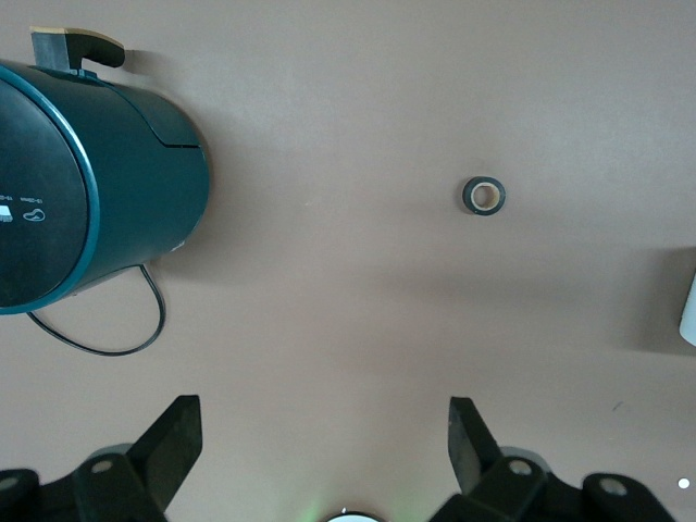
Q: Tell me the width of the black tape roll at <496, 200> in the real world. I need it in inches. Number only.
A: 2.3
